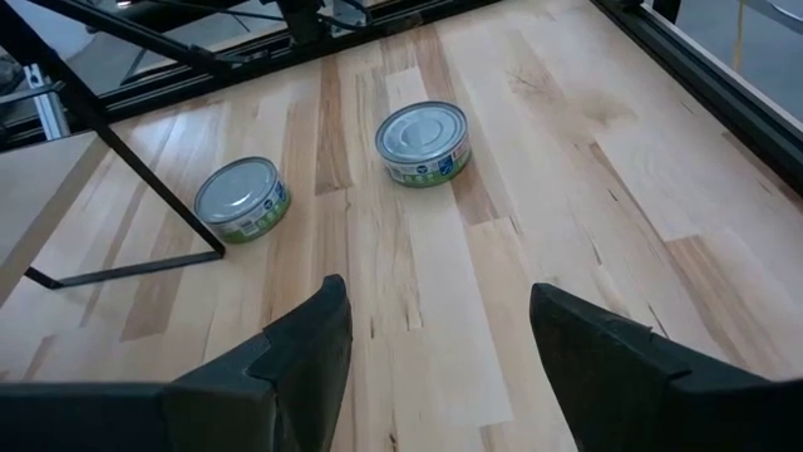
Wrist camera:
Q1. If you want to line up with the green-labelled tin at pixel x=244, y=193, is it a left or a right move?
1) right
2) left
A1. 2)

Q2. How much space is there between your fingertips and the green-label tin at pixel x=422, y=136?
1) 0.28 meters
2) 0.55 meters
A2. 1)

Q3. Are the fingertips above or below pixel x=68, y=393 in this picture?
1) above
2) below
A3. 1)

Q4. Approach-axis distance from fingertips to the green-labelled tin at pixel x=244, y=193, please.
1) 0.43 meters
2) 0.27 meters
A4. 2)

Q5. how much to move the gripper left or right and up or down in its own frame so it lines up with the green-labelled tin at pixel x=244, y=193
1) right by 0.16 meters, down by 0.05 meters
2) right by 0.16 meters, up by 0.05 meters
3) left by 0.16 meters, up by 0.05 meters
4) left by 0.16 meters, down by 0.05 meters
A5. 4)

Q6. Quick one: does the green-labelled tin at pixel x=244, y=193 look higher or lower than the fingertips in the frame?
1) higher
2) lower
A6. 1)

